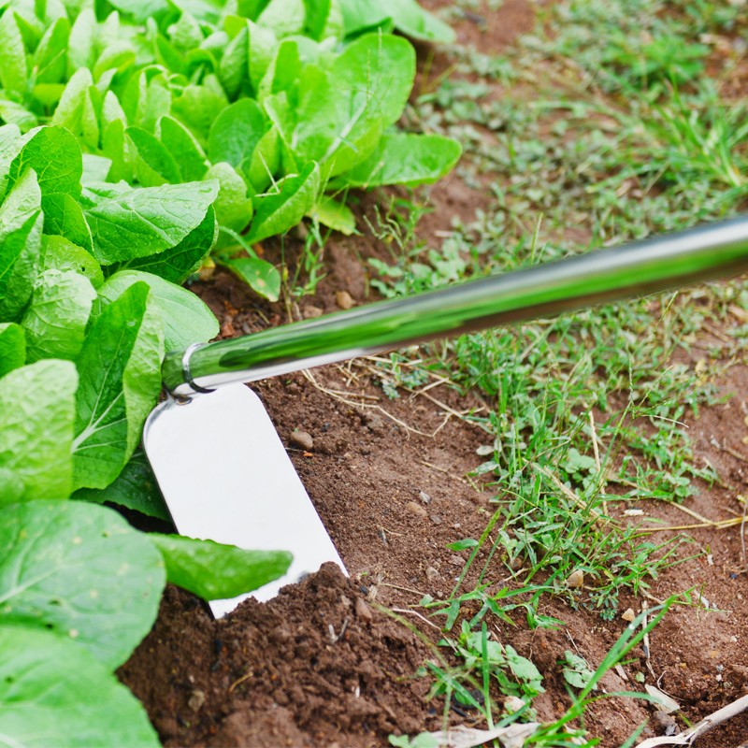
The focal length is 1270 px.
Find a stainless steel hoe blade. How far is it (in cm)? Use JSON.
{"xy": [235, 481], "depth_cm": 88.6}
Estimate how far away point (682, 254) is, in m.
0.69
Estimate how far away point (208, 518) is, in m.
0.86
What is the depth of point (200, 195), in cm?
90.2
